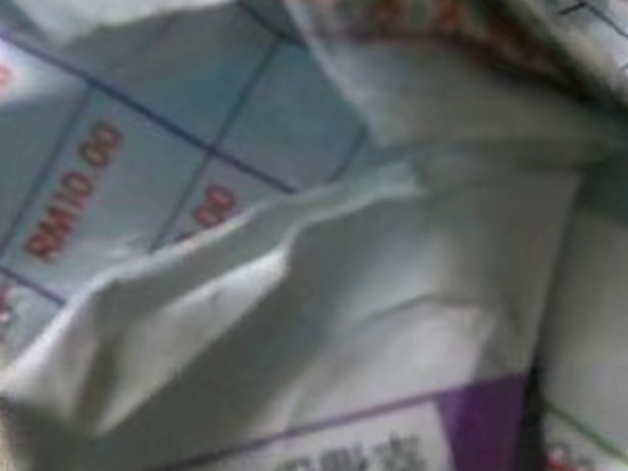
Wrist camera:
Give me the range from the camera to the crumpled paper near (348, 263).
about 67 millimeters

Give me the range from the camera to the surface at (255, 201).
about 72 millimeters

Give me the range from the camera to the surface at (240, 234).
about 68 millimeters

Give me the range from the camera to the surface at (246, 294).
about 67 millimeters

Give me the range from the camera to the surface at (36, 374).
about 68 millimeters

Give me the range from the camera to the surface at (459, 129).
about 67 millimeters

